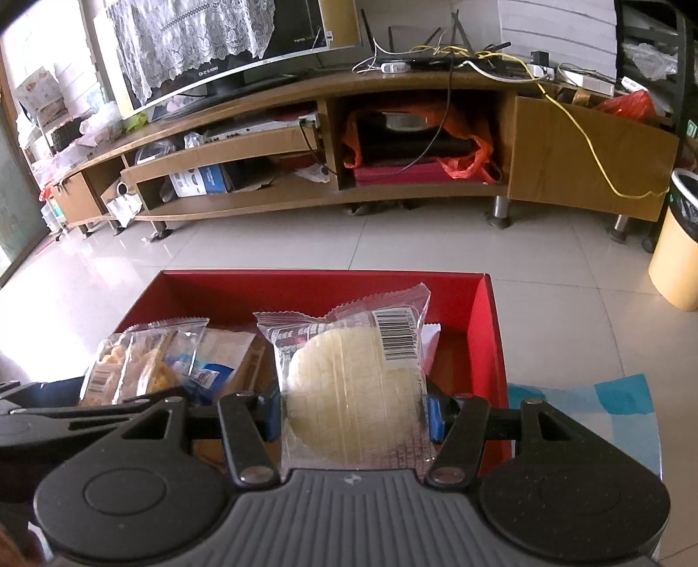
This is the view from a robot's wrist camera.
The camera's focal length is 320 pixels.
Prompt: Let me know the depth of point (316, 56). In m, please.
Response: About 0.822 m from the camera.

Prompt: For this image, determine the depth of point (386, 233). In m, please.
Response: 0.812 m, roughly.

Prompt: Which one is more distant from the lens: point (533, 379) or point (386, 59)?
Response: Point (386, 59) is the more distant one.

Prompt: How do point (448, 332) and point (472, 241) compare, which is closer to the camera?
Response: Closer: point (448, 332)

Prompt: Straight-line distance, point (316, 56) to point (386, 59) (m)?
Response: Just about 0.383 m.

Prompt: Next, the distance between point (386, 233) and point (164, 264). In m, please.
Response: I get 0.683 m.

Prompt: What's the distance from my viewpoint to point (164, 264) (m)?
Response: It's about 0.899 m away.

